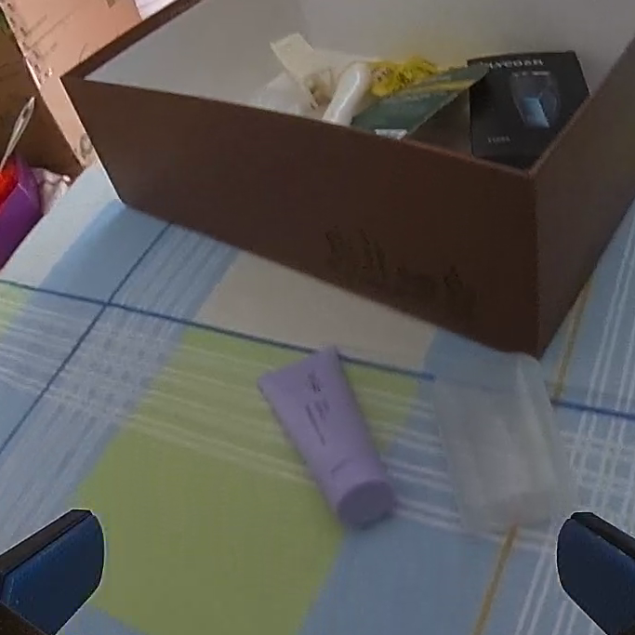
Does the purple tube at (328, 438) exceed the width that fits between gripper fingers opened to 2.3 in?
no
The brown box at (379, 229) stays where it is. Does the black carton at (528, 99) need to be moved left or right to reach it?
left
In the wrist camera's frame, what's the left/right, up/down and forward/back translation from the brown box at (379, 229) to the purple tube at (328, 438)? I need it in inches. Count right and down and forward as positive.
(-1.0, 3.8, -0.8)
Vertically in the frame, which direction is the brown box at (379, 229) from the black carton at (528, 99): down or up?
down
